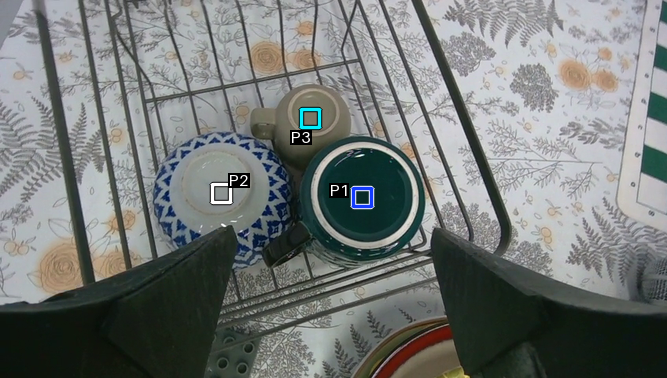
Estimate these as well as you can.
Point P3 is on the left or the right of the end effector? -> Left.
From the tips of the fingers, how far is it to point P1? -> ~70 millimeters.
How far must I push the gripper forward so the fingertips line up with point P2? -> ~67 millimeters.
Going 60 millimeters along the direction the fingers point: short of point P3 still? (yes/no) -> Yes.
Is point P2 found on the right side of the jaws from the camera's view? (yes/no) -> No.
